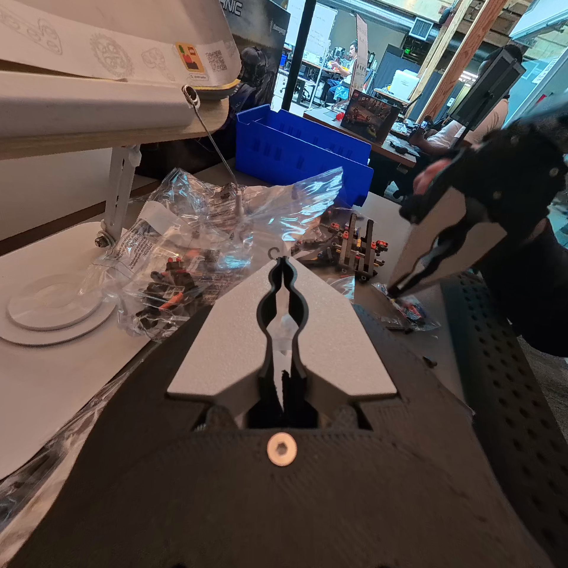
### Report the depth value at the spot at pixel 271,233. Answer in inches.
Its depth is about 6.3 in.

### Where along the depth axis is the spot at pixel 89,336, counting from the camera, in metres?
Close to 0.202 m.

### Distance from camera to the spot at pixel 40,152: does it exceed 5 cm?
Yes.

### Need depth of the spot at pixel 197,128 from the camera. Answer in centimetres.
18.4 cm from the camera.

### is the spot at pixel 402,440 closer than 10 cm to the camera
Yes.

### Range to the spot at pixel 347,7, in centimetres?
Somewhere near 481.7 cm.

